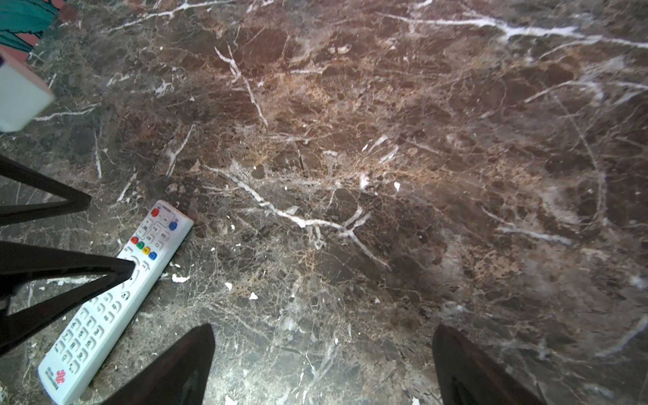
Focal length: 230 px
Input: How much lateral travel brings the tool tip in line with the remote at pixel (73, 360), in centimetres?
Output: 23 centimetres to the left, approximately.
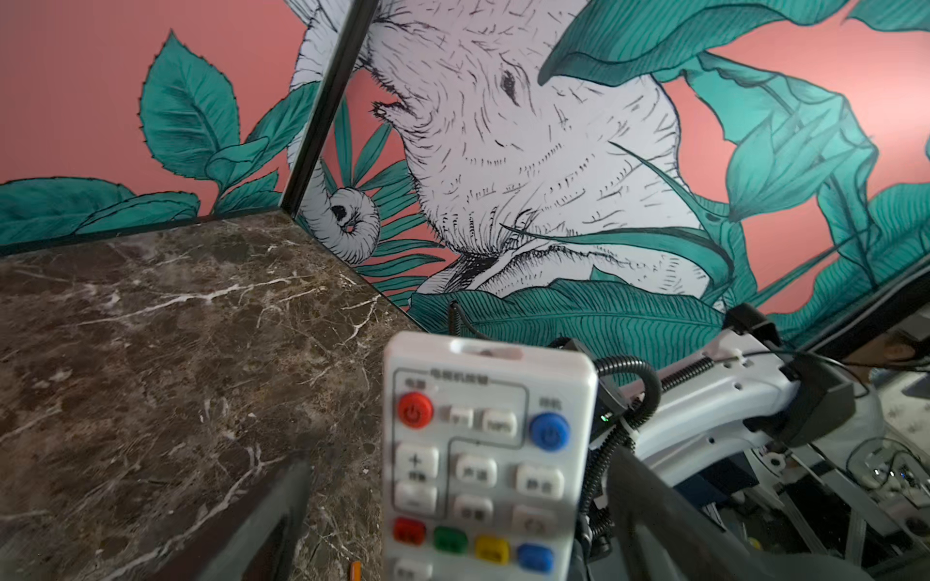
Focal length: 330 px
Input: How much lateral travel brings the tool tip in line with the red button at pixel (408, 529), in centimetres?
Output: 1 centimetre to the left, approximately.
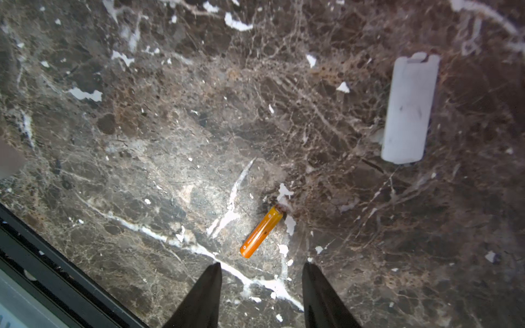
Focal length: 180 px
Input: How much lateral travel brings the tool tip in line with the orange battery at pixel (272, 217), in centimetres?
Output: 1 centimetre to the right, approximately.
